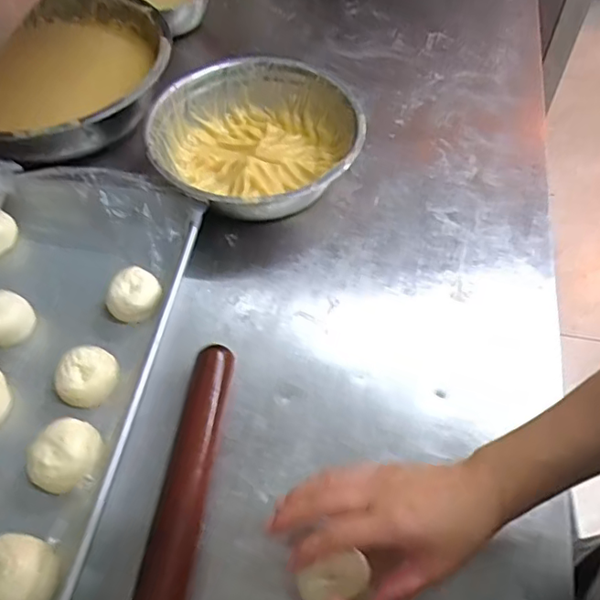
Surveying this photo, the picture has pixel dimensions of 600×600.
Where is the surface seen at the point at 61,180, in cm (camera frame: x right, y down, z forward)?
(-26.9, -13.5, 65.3)

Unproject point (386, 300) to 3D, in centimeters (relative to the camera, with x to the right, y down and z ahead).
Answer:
(9.4, 0.0, 63.1)

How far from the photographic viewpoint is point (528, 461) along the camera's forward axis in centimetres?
39.1

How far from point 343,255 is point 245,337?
15.2cm

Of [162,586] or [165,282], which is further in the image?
[165,282]

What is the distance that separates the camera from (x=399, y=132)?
783mm

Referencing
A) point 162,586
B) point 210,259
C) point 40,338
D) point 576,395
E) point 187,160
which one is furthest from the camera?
point 187,160

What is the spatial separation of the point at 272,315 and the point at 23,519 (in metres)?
0.295

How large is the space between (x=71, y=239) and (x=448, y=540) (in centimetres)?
53.0

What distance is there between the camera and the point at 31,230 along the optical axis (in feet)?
2.255

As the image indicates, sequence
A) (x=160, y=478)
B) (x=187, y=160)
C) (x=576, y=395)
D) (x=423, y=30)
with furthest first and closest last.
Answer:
(x=423, y=30) → (x=187, y=160) → (x=160, y=478) → (x=576, y=395)

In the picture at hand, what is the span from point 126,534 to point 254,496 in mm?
113

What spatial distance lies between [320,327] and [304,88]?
0.341 metres

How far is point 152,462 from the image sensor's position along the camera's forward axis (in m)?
0.529

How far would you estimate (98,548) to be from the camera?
47.7cm

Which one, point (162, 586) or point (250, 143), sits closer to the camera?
point (162, 586)

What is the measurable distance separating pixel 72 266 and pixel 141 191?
0.113m

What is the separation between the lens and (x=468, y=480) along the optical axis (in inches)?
15.93

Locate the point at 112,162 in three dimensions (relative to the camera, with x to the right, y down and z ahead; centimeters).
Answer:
(-26.0, -19.2, 80.4)

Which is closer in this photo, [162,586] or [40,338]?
[162,586]

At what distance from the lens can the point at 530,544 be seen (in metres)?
0.481

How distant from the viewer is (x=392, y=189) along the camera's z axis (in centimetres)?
71.2

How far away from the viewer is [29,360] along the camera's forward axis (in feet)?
1.932
